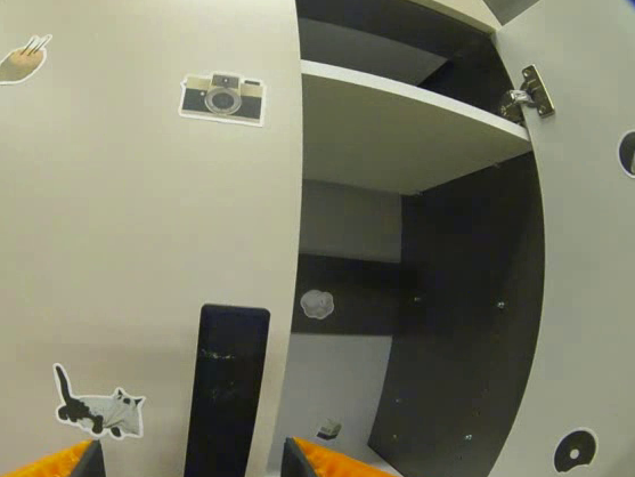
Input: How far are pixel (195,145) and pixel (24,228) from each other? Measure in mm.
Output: 111 millimetres
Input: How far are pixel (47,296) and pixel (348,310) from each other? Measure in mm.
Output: 432 millimetres
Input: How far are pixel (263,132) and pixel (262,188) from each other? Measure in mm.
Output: 39 millimetres
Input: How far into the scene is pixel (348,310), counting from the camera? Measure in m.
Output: 0.529 metres
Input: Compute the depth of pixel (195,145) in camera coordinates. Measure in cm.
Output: 18.9 centimetres
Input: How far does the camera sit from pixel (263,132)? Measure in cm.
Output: 20.3 centimetres
